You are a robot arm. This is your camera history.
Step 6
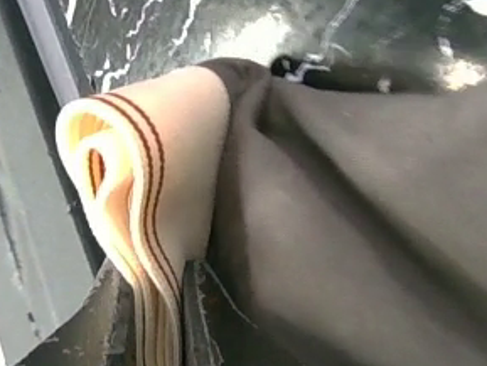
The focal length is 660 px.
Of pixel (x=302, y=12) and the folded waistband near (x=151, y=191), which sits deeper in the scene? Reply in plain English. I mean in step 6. For pixel (x=302, y=12) versus the folded waistband near (x=151, y=191), the deeper object is pixel (x=302, y=12).
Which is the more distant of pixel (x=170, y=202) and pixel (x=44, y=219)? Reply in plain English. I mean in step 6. Comparing pixel (x=44, y=219) and pixel (x=170, y=202), the more distant object is pixel (x=44, y=219).
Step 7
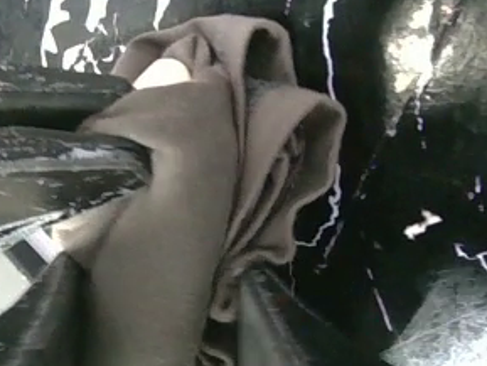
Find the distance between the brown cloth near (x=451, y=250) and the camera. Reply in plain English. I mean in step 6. Relative to the camera, the brown cloth near (x=451, y=250) sits at a depth of 109 millimetres.
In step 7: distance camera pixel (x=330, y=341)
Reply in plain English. From the look of it, pixel (x=330, y=341) is 95 millimetres from the camera.
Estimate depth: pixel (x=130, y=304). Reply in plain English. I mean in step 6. The range from the camera to pixel (x=130, y=304) is 109 millimetres.
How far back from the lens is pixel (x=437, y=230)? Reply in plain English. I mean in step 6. The scene depth at pixel (x=437, y=230) is 110 millimetres.
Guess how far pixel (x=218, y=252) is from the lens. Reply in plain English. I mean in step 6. The range from the camera to pixel (x=218, y=252) is 132 millimetres.
